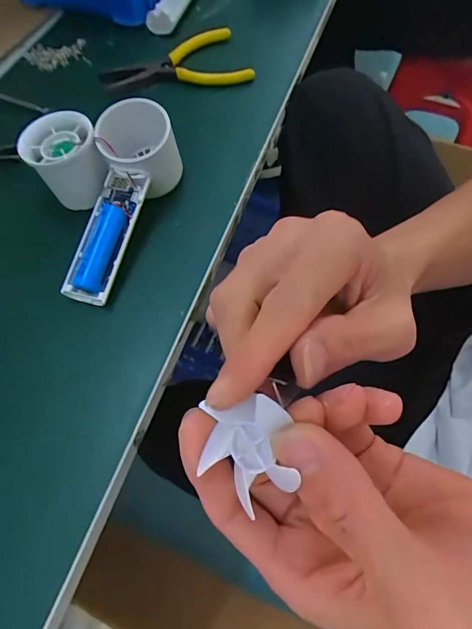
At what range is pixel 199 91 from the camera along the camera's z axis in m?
0.403

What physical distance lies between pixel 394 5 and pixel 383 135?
0.885 m

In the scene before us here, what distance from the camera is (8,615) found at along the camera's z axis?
0.448 metres

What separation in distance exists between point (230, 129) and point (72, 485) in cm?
48.8

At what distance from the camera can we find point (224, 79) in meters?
0.397

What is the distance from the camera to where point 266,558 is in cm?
14.3

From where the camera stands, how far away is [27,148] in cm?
29.2

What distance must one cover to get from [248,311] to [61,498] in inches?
19.29

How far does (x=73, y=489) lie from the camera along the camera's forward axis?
51.4 centimetres

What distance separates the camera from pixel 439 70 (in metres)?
0.864

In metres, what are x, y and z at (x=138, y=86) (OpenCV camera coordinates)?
(-0.099, -0.231, 0.393)

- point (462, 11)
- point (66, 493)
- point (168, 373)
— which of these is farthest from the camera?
point (462, 11)

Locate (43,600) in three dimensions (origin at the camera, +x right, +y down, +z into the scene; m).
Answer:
(-0.230, 0.343, 0.463)

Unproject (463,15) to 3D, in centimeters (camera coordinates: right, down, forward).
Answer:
(44.5, -58.6, 75.8)

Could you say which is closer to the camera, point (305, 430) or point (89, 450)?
point (305, 430)

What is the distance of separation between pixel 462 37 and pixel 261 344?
38.72 inches

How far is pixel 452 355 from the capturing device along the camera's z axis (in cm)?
38.3

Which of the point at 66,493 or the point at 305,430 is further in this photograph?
the point at 66,493

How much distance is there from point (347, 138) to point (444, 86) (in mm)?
721

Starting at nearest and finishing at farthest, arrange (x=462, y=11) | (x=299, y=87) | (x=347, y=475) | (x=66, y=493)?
(x=347, y=475)
(x=299, y=87)
(x=66, y=493)
(x=462, y=11)

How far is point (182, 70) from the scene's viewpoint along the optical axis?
393 millimetres

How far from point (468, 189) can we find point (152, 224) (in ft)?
0.820

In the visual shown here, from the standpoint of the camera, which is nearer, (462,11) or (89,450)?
(89,450)
